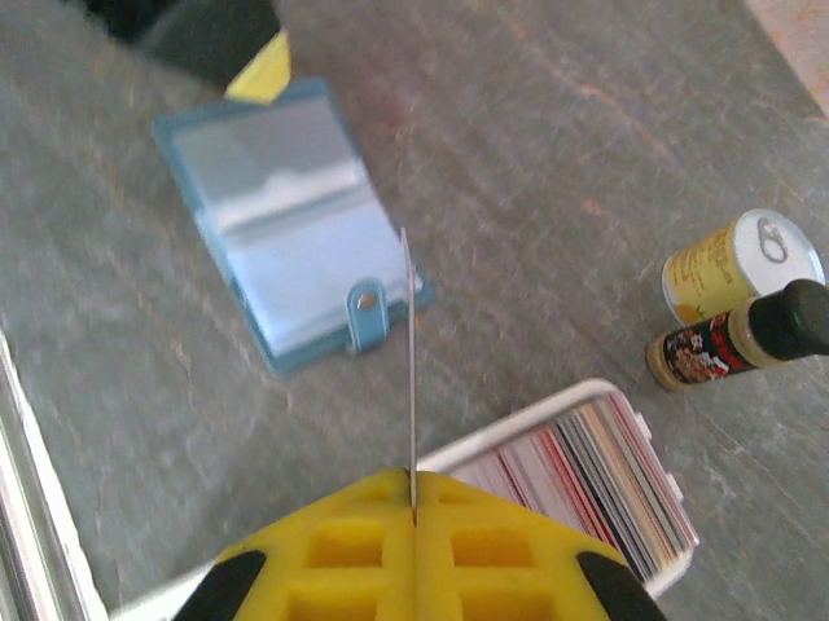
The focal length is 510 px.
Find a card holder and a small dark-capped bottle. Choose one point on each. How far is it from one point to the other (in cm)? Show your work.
Card holder: at (286, 221), depth ≈ 28.7 cm
Small dark-capped bottle: at (740, 343), depth ≈ 27.8 cm
Gap in the image plane ≈ 26.2 cm
Depth gap = 28.7 − 27.8 = 0.9 cm
Straight-line distance = √(gap in the image plane² + depth gap²) = √(26.2² + 0.9²) = 26.2 cm
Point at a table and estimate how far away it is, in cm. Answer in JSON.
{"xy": [544, 142], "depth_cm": 37.9}
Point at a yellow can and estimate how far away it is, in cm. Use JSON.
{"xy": [726, 265], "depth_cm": 31.9}
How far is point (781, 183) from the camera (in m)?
0.45
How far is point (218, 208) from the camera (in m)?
0.28
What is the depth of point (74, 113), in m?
0.28
